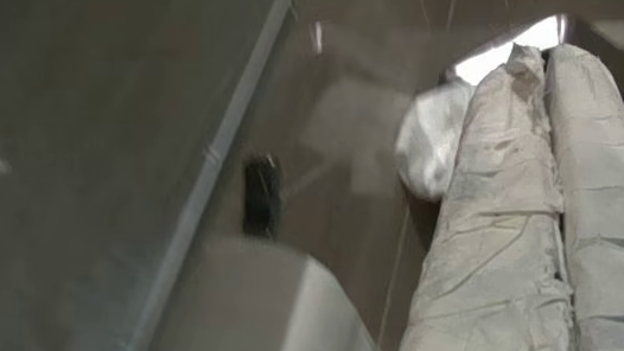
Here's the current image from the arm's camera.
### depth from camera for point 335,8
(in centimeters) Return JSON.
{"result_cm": 51.8}

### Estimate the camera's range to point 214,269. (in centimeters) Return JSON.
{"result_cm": 27.1}

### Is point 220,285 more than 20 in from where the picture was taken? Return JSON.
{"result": false}

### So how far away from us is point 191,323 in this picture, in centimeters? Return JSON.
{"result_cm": 26.3}

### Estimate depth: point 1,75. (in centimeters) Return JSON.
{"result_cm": 26.5}

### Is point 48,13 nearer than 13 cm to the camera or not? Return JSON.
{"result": false}

